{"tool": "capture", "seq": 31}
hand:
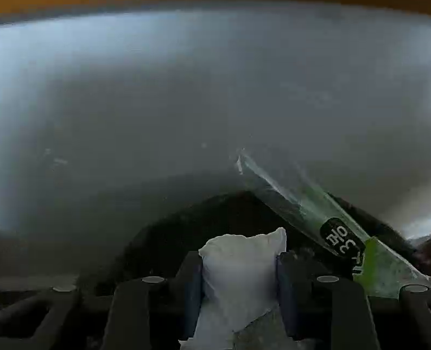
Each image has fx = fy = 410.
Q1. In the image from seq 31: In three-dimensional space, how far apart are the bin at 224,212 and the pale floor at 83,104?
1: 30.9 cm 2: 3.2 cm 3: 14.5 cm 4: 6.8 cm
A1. 3

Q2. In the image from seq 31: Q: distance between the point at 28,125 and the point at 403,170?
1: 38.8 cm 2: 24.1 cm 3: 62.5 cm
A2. 1

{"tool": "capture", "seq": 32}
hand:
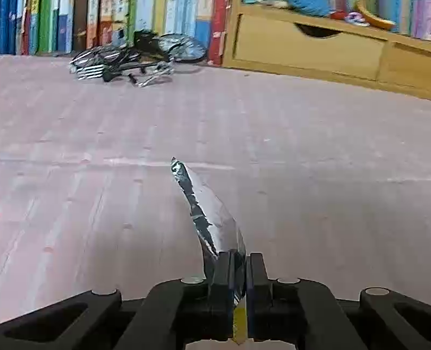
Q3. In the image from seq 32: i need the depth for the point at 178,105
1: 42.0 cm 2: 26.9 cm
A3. 1

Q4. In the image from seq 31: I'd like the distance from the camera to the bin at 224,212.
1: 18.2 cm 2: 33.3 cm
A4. 2

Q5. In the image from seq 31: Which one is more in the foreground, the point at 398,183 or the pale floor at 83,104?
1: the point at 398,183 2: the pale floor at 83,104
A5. 2

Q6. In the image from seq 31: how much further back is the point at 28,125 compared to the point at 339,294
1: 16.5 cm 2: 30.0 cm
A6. 1

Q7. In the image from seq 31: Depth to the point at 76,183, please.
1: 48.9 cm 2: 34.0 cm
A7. 2

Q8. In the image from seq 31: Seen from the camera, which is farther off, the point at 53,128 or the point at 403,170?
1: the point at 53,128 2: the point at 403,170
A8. 2

